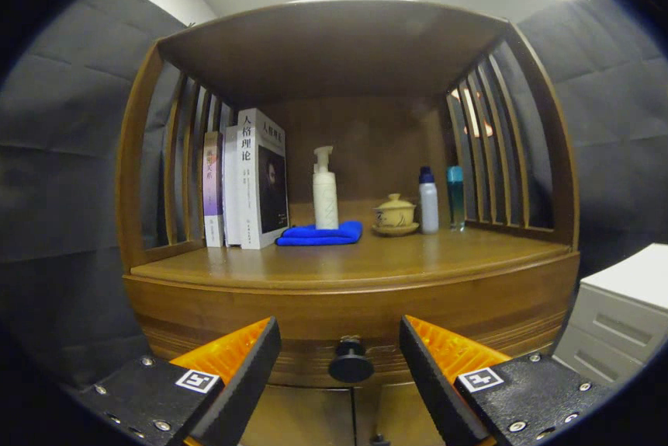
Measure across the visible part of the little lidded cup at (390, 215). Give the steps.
Actual size ≈ 7.0 cm
Edge pixels: (375, 215), (414, 215)
Size in the image = 414 - 375 = 39 px
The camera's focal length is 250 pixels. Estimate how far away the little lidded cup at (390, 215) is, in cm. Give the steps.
Depth = focal length * actual size / size in the image = 250 * 7.0 / 39 = 44.9 cm
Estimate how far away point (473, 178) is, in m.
0.453
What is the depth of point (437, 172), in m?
0.549
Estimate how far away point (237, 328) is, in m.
0.201
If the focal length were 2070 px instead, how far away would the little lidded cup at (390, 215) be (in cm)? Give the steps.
Depth = focal length * actual size / size in the image = 2070 * 7.0 / 39 = 371.5 cm
